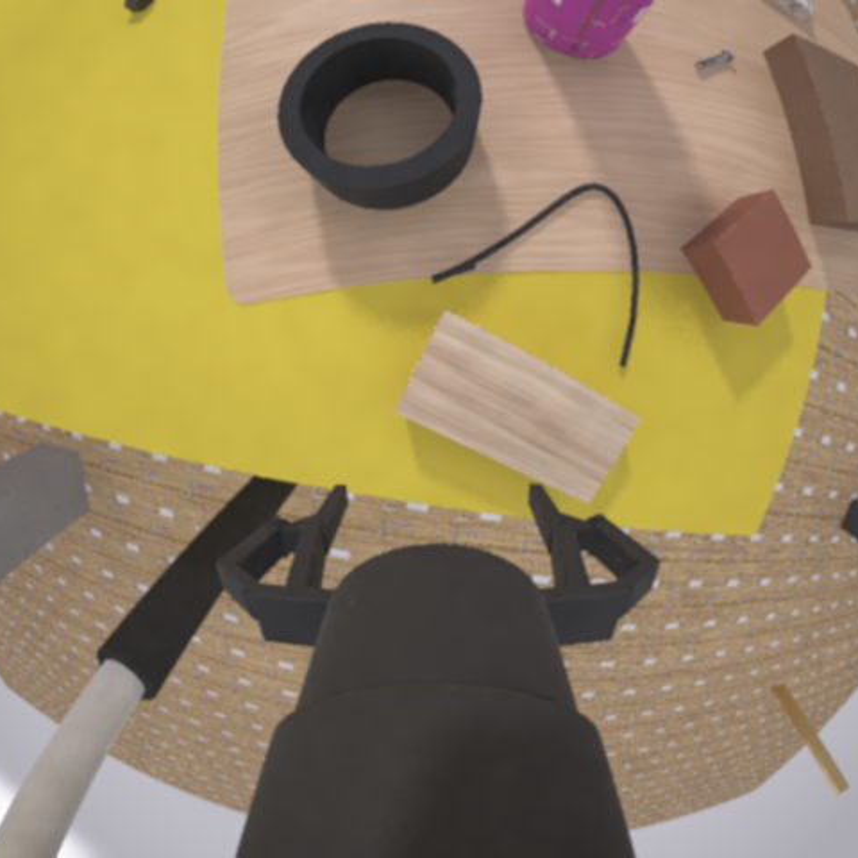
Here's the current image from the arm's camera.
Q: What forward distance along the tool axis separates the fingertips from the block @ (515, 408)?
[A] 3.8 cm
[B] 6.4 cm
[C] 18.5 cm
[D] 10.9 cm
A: A
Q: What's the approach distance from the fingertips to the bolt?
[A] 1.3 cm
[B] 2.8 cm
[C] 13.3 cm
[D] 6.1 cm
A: D
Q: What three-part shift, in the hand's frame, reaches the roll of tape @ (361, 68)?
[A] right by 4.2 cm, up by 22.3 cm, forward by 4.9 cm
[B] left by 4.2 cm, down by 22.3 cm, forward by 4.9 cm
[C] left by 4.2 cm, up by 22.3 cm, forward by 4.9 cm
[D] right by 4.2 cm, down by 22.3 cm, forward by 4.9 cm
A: C
